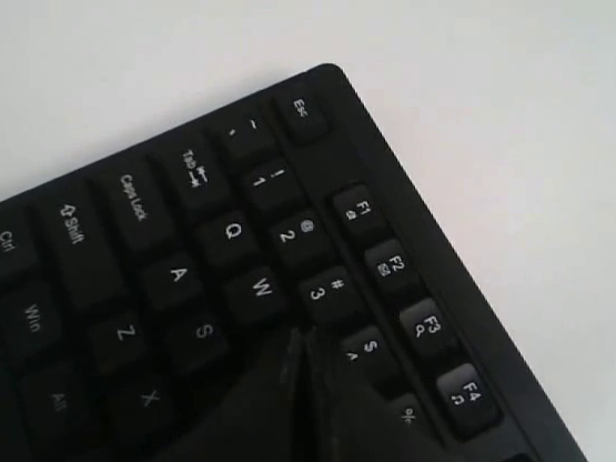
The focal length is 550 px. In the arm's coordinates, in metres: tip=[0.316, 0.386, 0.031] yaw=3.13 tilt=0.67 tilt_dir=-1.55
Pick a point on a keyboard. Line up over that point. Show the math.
Keyboard: pixel (109, 294)
Spot straight below the gripper: (300, 401)
Error right in the image: about -0.053 m
Error up in the image: about 0.027 m
Image right, in the arm's axes = (cos(yaw), sin(yaw)) = (cos(3.13), sin(3.13)) = (-1.000, 0.012)
Image up, in the arm's axes = (-sin(yaw), cos(yaw)) = (-0.012, -1.000)
Move = error right * image right + error up * image up = -0.053 * (-1.000, 0.012) + 0.027 * (-0.012, -1.000) = (0.053, -0.028) m
Goal = tip + move = (0.316, 0.386) + (0.053, -0.028) = (0.369, 0.358) m
Distance to move = sqrt(0.053^2 + (-0.028)^2) = 0.060 m
Lined up before the move (within 0.02 m)? 0.060 >= 0.02, so no
